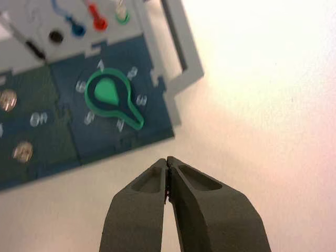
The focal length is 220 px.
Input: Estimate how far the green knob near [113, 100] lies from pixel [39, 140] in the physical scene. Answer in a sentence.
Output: The segment joining pixel [39, 140] and the green knob near [113, 100] has a length of 8.5 cm.
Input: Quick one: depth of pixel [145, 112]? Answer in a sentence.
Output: The scene depth at pixel [145, 112] is 22.1 cm.
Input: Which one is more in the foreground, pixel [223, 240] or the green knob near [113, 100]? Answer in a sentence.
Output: Of pixel [223, 240] and the green knob near [113, 100], the shallower in depth is pixel [223, 240].
